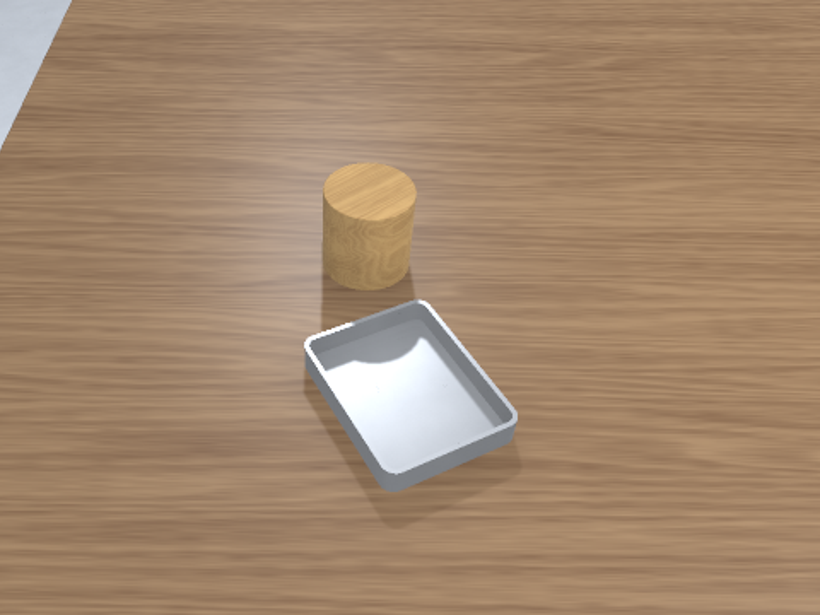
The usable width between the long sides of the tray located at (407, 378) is 8.4 centimetres.
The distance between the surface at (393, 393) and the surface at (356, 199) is 13.3 centimetres.
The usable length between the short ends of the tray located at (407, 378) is 10.8 centimetres.
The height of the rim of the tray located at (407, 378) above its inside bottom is 1.5 centimetres.
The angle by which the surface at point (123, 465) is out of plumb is 90 deg.
